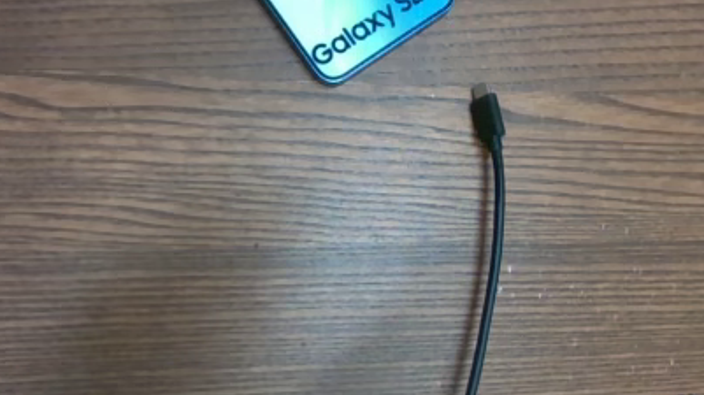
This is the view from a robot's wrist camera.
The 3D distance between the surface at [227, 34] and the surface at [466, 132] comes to 115mm.
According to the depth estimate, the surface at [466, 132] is 266mm from the camera.
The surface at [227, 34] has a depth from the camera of 257mm.
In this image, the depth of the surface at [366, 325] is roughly 251mm.
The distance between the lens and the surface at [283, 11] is 253mm.
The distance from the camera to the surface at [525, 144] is 269mm.
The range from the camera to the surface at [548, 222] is 267mm.
